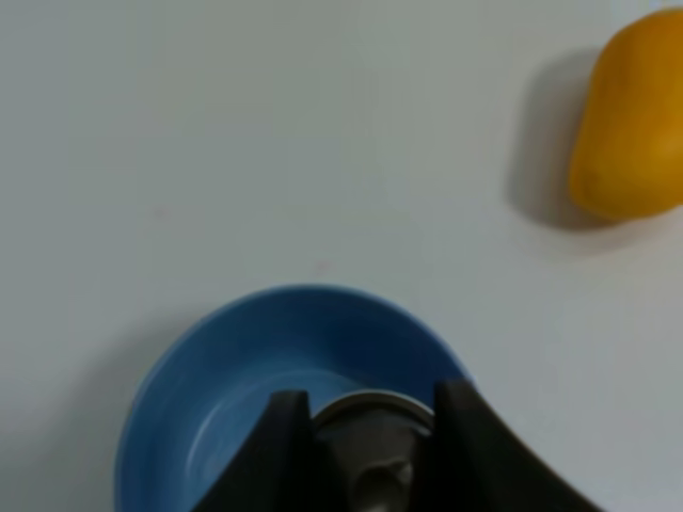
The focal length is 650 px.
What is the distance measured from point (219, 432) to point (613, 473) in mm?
157

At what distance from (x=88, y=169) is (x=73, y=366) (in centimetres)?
9.4

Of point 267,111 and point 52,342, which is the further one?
point 267,111

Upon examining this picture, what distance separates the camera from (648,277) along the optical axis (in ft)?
1.009

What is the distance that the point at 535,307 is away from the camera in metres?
0.295

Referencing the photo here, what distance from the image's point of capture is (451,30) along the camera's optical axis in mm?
372

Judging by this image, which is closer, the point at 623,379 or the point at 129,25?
the point at 623,379

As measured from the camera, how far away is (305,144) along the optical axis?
32.1 cm

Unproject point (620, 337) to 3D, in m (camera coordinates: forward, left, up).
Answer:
(0.292, -0.125, -0.038)

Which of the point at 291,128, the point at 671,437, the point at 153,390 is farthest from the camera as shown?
the point at 291,128

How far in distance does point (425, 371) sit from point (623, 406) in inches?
3.68

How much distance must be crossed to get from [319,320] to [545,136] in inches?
6.80

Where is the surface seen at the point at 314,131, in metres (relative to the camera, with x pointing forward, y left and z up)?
(0.326, 0.013, 0.060)

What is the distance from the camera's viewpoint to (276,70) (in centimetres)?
34.2

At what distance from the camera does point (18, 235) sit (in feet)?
0.915

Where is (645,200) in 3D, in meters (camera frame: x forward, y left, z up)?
(0.283, -0.132, 0.022)

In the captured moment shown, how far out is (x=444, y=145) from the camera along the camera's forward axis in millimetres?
332

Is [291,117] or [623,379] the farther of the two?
[291,117]

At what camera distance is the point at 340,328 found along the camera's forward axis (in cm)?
25.1

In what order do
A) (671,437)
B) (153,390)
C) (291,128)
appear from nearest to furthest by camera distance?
(153,390)
(671,437)
(291,128)

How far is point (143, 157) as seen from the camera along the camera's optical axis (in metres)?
0.306
